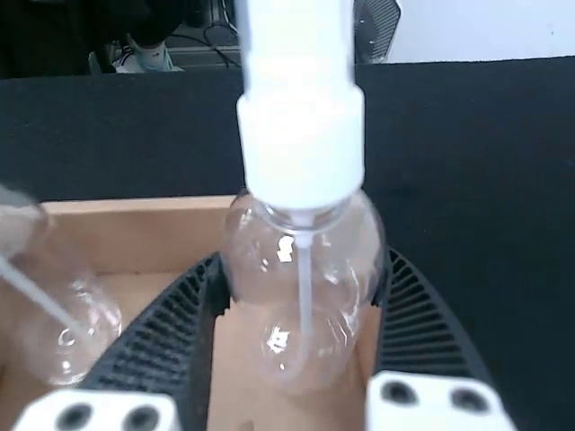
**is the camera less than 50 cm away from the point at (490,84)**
Yes

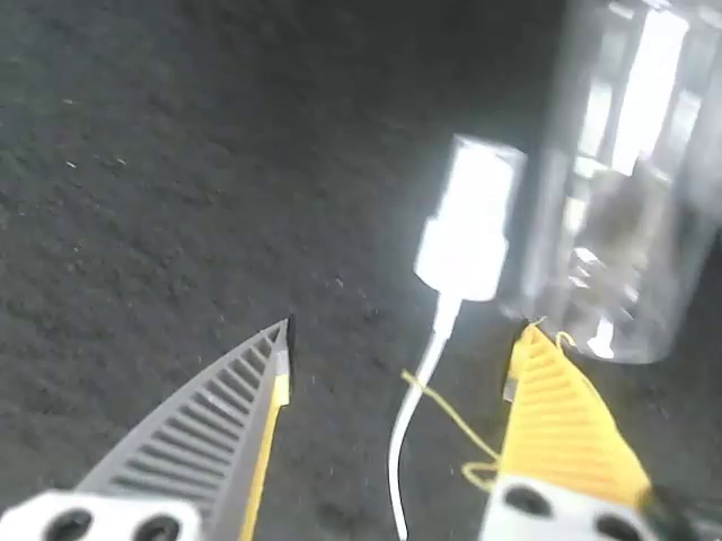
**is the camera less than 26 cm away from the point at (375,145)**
Yes

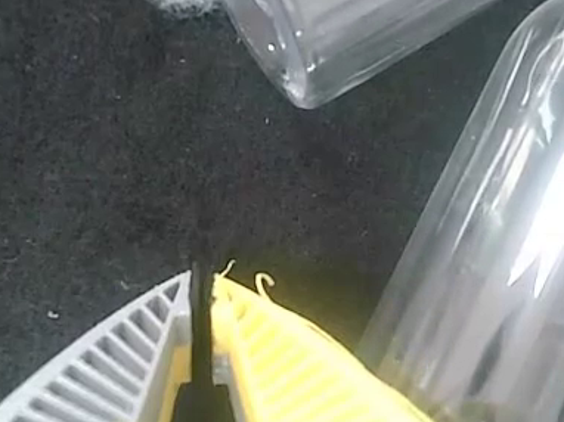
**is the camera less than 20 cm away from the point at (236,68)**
Yes

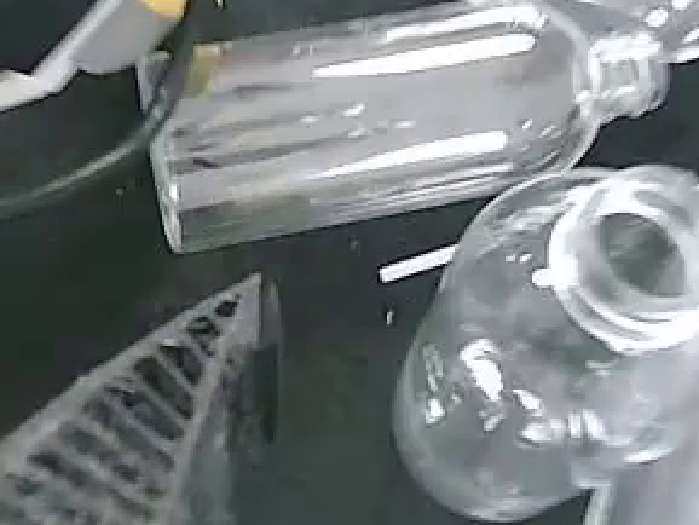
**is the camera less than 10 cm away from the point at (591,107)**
No

